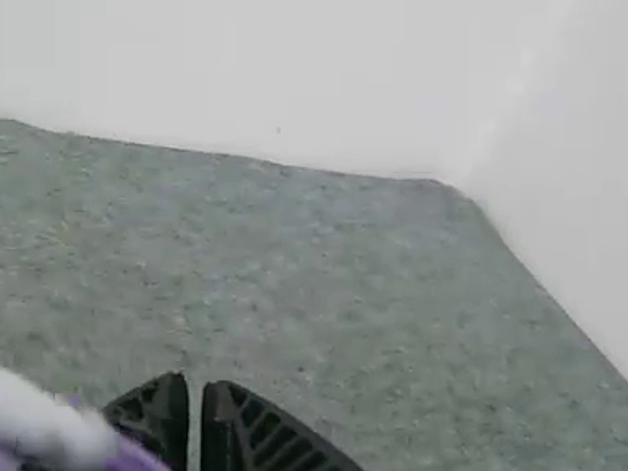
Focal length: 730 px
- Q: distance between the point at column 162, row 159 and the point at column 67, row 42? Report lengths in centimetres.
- roughly 10.5 centimeters
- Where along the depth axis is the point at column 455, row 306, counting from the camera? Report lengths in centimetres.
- That's 51.1 centimeters.
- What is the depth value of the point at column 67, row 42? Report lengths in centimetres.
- Maybe 44.4 centimeters.
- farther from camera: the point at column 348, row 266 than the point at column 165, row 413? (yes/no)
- yes
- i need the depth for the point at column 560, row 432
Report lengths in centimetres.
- About 44.3 centimeters from the camera.
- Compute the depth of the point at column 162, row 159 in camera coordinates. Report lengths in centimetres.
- I'd estimate 51.3 centimeters.
